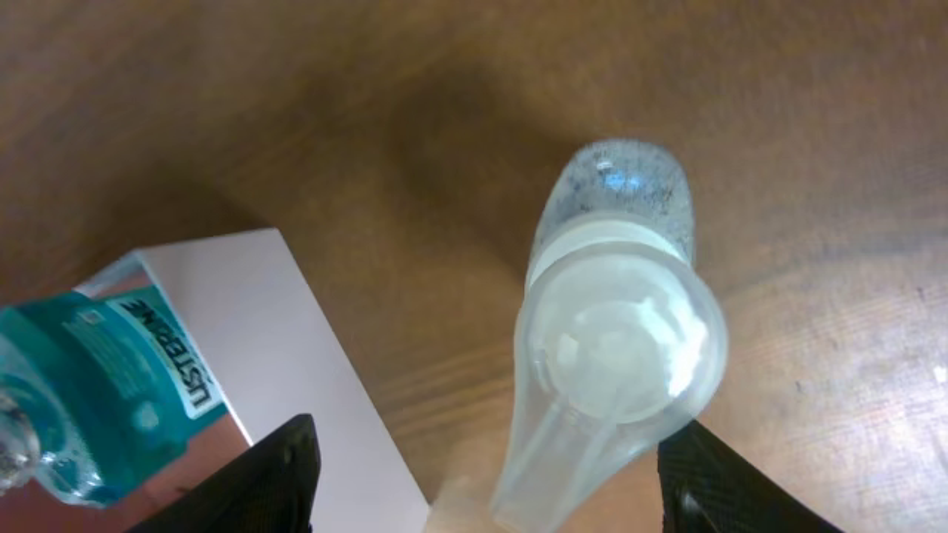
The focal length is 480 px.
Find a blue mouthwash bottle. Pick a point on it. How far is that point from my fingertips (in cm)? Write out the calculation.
Where the fingertips would meet: pixel (468, 441), depth ≈ 9.5 cm
Blue mouthwash bottle: pixel (110, 393), depth ≈ 16.4 cm
Forward = object depth - fingertip depth = 16.4 - 9.5 = 6.9 cm
Right of the fingertips ≈ -12.4 cm
Down from the fingertips ≈ 0.9 cm
Total distance = √(forward² + right² + down²) = √(6.9² + (-12.4)² + 0.9²) = 14.2 cm
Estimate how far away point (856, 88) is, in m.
0.205
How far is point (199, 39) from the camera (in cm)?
26.5
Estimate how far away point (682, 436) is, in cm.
8.3
